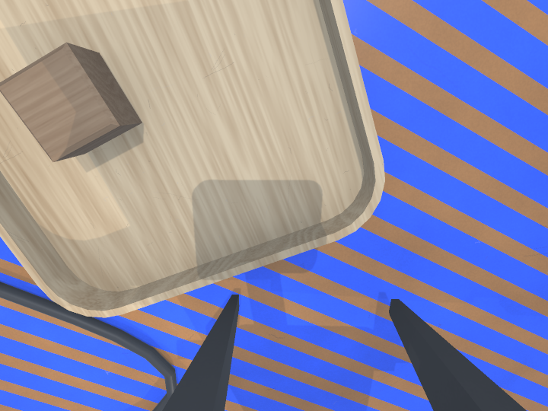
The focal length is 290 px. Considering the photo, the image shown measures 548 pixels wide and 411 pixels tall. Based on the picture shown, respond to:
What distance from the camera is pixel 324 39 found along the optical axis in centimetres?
10.2

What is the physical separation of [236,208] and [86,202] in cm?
6.2

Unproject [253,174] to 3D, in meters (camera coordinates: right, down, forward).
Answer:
(-0.008, -0.012, 0.117)

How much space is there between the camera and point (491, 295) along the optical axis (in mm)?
142

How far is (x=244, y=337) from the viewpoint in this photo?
14.7 centimetres

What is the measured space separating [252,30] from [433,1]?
0.064 metres

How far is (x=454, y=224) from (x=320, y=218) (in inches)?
2.40

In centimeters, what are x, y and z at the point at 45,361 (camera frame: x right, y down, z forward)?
(-11.8, 8.0, 15.0)

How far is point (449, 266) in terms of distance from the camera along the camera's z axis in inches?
5.36

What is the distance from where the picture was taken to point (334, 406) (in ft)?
0.539

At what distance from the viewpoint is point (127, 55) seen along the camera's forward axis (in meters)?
0.102

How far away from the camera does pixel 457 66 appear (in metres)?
0.108

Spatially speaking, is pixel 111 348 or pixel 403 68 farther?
pixel 111 348

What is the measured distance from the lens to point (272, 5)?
0.098m

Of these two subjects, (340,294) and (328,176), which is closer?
(328,176)

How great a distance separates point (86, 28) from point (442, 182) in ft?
0.482

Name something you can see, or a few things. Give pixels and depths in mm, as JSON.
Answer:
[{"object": "block", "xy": [69, 101], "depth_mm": 88}, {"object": "tray", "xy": [202, 152], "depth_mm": 114}]

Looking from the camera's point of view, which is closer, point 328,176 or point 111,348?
point 328,176
